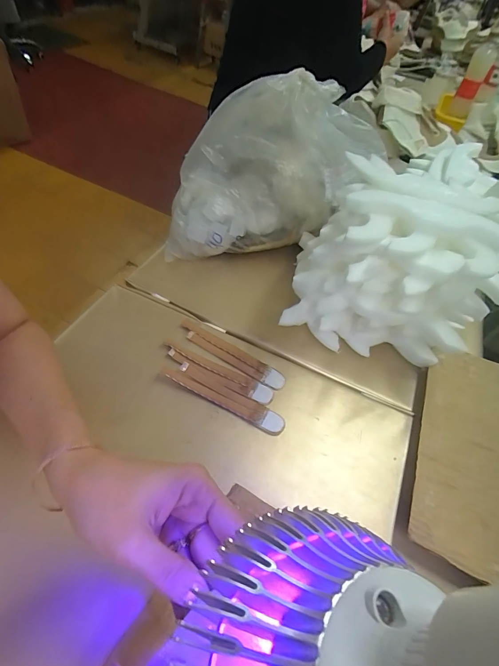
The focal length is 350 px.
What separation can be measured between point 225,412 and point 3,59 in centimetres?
221.2

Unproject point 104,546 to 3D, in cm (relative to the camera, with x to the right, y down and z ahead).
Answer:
(-7.9, 11.6, 18.8)

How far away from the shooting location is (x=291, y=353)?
473 mm

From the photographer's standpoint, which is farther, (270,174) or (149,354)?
(270,174)

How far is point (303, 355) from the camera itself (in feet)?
1.56

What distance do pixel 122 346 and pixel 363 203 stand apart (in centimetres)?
33.4

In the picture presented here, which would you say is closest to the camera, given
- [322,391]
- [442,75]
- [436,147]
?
[322,391]

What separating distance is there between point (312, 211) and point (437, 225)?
189 mm

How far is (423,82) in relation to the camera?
1.20m

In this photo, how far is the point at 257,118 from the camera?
479mm

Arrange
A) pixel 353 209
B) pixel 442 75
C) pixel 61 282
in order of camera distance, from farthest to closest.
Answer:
1. pixel 61 282
2. pixel 442 75
3. pixel 353 209

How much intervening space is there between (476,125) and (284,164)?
0.72 m

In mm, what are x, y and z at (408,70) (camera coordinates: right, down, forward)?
(553, -910, 1200)

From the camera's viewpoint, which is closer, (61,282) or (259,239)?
(259,239)

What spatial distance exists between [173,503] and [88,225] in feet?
5.56

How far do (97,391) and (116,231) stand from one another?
4.511ft

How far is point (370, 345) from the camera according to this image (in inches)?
18.70

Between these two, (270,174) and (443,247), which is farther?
(270,174)

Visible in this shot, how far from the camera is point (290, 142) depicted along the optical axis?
0.49 meters

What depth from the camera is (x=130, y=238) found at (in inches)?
61.50

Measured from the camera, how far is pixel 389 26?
0.92 m

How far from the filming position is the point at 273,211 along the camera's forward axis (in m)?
0.52

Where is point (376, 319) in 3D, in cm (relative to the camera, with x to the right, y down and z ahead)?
(15.7, -1.6, 42.7)
